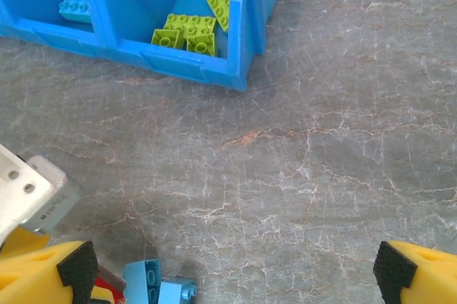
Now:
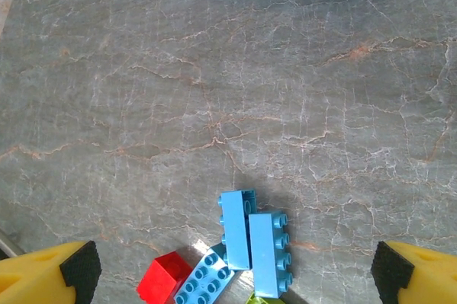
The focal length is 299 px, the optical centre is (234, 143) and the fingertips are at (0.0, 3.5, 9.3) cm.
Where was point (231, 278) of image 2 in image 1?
out of view
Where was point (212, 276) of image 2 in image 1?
out of view
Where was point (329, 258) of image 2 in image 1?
out of view
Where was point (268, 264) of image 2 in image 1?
out of view
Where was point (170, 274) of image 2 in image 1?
out of view
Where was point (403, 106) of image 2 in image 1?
[281, 181]
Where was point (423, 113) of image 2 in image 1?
[295, 186]
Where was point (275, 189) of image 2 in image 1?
[182, 259]
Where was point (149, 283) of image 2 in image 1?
out of view
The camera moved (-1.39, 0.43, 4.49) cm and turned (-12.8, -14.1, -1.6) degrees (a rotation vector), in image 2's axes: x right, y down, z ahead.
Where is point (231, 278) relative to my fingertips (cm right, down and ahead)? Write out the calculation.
Same point in image 1: out of view, so can't triangulate
Depth ≈ 25.4 cm
Right of the camera = (x − centre x) × depth / focal length = (231 − 234) × 25.4 / 299 = -0.3 cm
Down from the camera = (y − centre y) × depth / focal length = (278 − 143) × 25.4 / 299 = 11.5 cm
Offset = (right, down, depth) − fingertips = (-0.3, 11.5, 25.4) − (0.0, 3.5, 9.3) = (-0.3, 8.0, 16.1) cm
Between the fingers? no
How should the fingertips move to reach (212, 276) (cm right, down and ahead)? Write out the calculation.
Same point in image 1: out of view, so can't triangulate
Depth ≈ 26.1 cm
Right of the camera = (x − centre x) × depth / focal length = (212 − 234) × 26.1 / 299 = -1.9 cm
Down from the camera = (y − centre y) × depth / focal length = (276 − 143) × 26.1 / 299 = 11.6 cm
Offset = (right, down, depth) − fingertips = (-1.9, 11.6, 26.1) − (0.0, 3.5, 9.3) = (-1.9, 8.1, 16.8) cm
Between the fingers? no
